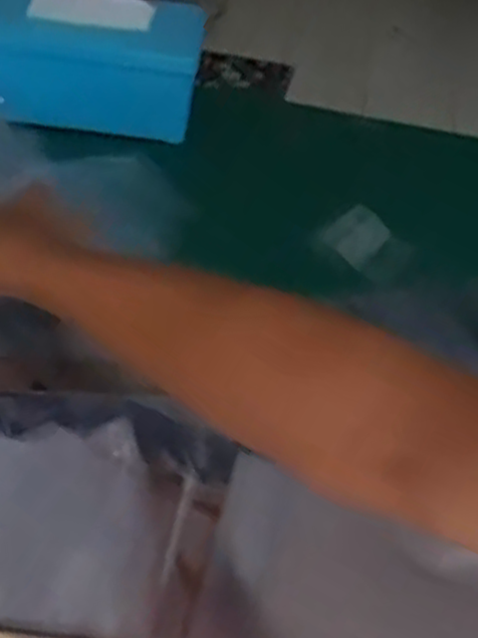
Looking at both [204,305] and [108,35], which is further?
[108,35]

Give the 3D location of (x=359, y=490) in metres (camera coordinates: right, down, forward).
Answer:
(0.050, 0.072, 0.342)

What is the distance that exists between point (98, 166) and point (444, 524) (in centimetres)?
52.0

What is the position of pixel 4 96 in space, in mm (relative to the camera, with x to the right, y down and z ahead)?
(-233, -220, 797)

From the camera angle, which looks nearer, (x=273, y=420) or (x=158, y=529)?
(x=273, y=420)

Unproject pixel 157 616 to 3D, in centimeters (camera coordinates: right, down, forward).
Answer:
(-4.2, 15.2, 40.8)

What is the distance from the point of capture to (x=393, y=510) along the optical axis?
0.334m

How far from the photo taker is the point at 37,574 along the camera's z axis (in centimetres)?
42.2

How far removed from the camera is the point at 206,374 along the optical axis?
0.382 m

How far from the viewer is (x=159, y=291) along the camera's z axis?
39.8 centimetres

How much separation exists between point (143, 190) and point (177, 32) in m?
0.182

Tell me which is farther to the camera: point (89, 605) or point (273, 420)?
point (89, 605)

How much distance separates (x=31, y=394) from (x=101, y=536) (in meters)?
0.110

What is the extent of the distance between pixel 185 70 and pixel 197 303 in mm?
456

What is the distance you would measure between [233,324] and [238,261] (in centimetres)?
33.8

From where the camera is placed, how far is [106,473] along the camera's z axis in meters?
0.466

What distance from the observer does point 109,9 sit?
81.0 centimetres

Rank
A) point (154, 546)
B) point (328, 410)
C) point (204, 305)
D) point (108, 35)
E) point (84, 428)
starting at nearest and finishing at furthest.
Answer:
point (328, 410)
point (204, 305)
point (154, 546)
point (84, 428)
point (108, 35)

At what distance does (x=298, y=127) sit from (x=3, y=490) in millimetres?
595

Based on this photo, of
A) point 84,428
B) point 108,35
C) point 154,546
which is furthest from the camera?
point 108,35

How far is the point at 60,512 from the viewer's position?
0.440m

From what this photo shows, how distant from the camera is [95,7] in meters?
0.811

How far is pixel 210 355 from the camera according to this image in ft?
1.236
